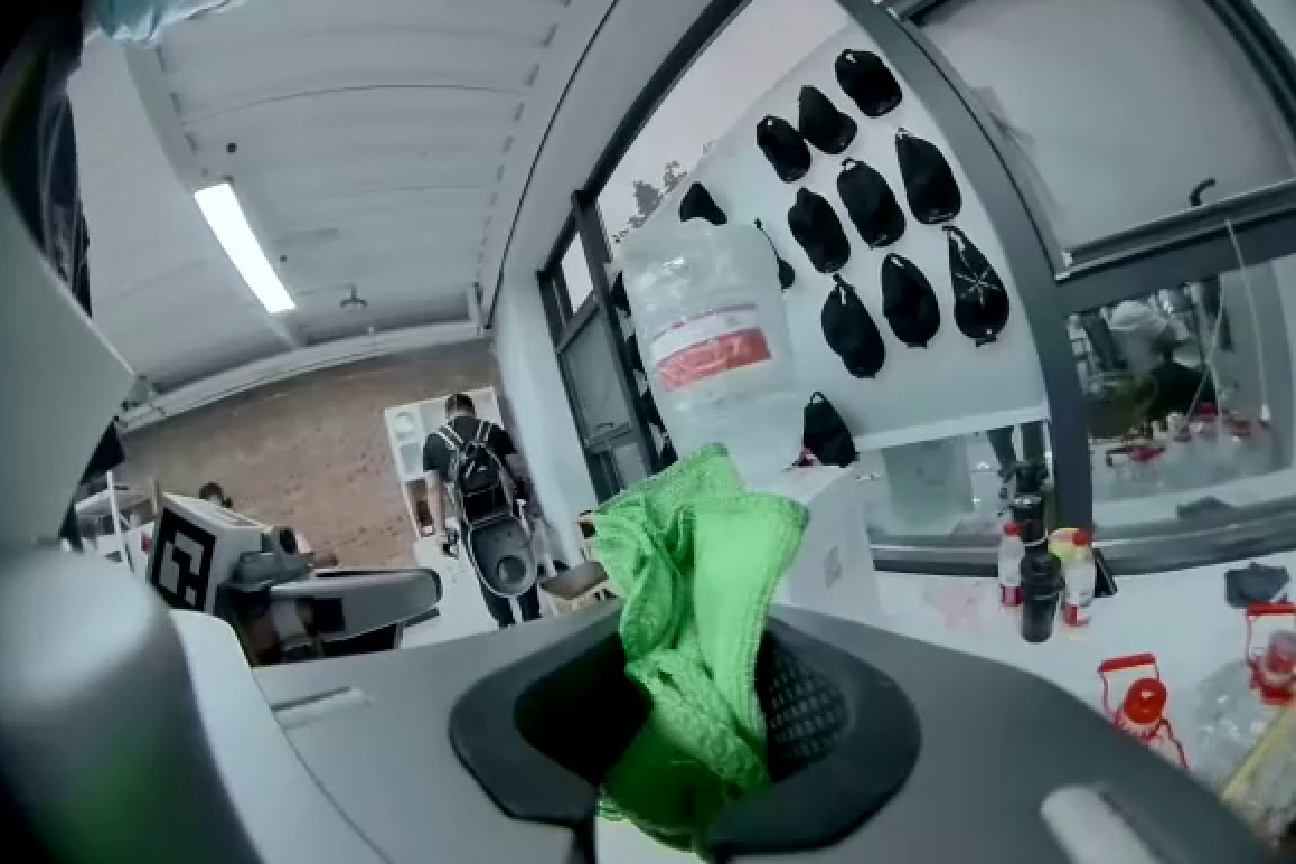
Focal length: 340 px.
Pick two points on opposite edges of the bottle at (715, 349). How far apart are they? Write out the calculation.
Actual size ≈ 24.4 cm
Edges: (646, 363), (787, 335)
Apparent size = √((787 - 646)² + (363 - 335)²) = 144 px
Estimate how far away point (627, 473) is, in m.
2.334
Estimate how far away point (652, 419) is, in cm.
172.7
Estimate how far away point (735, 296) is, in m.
0.509
